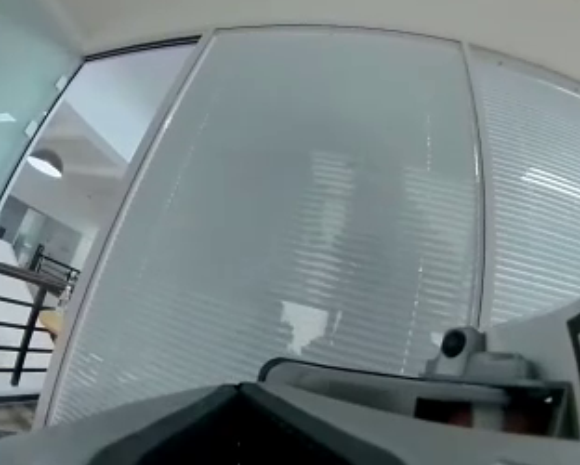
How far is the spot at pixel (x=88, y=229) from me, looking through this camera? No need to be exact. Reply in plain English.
The depth is 2497 millimeters.
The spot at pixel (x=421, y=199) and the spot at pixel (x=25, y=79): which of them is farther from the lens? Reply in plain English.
the spot at pixel (x=25, y=79)
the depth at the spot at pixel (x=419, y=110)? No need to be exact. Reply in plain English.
Around 889 millimeters.
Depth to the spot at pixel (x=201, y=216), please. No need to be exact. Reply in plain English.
Roughly 815 millimeters from the viewpoint.
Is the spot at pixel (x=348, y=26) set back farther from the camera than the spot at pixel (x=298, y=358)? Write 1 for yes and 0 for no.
1
